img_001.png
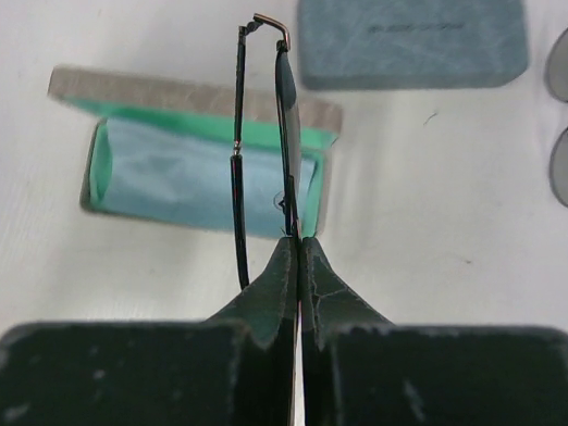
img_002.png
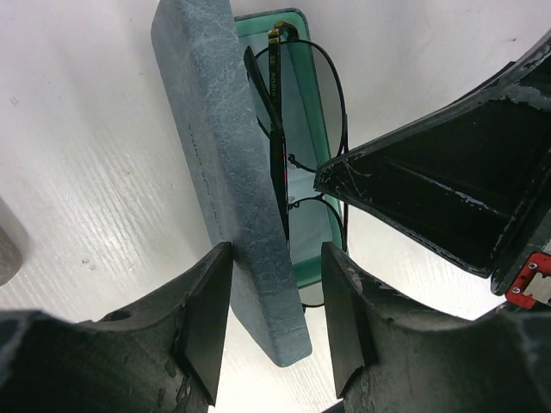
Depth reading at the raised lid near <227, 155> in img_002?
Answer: The depth is 11.9 centimetres.
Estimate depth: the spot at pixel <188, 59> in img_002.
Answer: Its depth is about 11.5 centimetres.
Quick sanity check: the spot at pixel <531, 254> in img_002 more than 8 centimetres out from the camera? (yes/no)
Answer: yes
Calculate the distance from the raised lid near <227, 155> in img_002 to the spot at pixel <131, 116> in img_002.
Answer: 9.5 centimetres or so.
